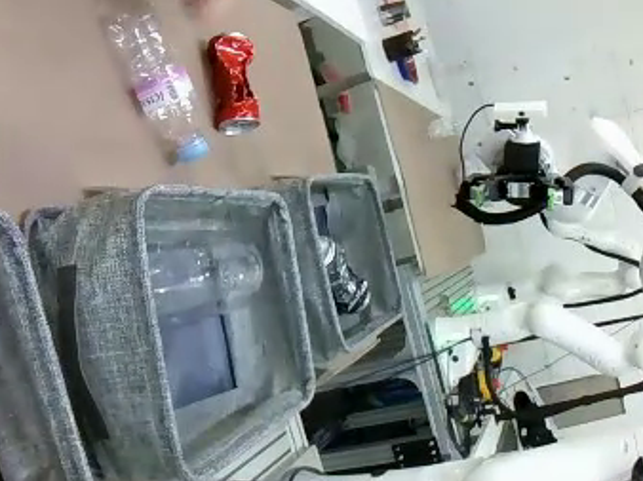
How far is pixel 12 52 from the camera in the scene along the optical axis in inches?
20.81

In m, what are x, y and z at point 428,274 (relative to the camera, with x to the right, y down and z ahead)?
(0.311, 0.097, 1.981)

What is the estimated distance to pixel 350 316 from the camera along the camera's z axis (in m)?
1.010

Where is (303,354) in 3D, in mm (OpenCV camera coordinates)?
(-19, 121, 724)

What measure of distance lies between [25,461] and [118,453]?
0.075 meters

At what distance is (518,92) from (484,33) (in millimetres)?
361

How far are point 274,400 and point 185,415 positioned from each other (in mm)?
103

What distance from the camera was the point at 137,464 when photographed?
468 mm

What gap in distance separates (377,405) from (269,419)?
1.729 metres

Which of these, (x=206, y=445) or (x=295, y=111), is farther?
(x=295, y=111)

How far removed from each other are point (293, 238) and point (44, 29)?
14.66 inches

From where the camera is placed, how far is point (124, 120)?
656 millimetres

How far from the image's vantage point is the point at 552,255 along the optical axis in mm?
3271

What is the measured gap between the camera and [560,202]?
3.289ft

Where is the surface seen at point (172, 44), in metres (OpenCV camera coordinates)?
(-0.172, -0.230, 0.770)

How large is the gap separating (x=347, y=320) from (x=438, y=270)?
1.112 meters

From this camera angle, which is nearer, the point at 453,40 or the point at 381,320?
the point at 381,320

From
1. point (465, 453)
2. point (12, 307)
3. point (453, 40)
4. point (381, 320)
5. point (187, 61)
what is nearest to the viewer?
point (12, 307)

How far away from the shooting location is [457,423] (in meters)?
2.029

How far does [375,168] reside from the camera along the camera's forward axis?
6.335 ft

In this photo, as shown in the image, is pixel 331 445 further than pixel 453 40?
No

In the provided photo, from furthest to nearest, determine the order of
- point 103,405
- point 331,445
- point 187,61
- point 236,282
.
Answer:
point 331,445
point 187,61
point 236,282
point 103,405

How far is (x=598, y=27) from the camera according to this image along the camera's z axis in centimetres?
318.8
